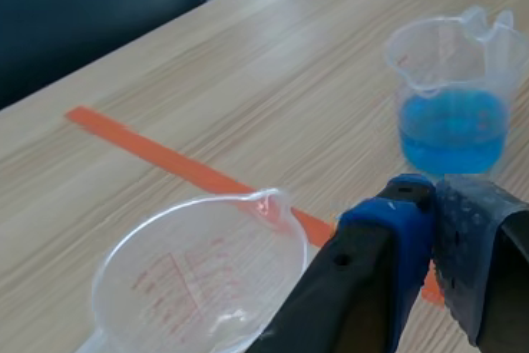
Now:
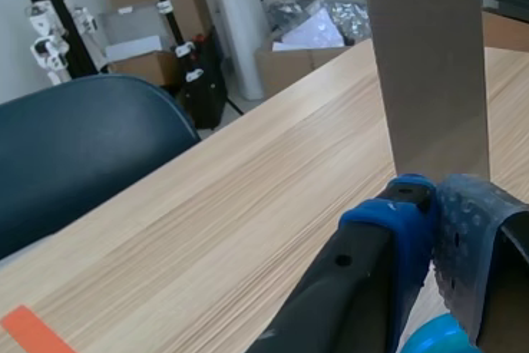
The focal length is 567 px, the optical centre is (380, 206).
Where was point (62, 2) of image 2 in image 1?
out of view
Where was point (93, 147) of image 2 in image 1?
out of view
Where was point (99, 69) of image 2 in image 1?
out of view
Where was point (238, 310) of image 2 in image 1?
[265, 105]
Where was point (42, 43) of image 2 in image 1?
out of view
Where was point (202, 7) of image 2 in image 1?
out of view
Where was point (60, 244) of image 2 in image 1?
[100, 68]
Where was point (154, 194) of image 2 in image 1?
[176, 35]
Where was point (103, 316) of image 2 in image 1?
[153, 111]
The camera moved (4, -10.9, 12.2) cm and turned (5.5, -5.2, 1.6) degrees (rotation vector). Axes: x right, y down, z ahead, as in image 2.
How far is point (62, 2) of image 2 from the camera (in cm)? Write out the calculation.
Match in image 1: out of view, so can't triangulate
Depth by eye ~ 161.6 cm
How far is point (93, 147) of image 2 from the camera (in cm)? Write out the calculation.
Match in image 1: out of view, so can't triangulate
Depth by eye ~ 57.2 cm
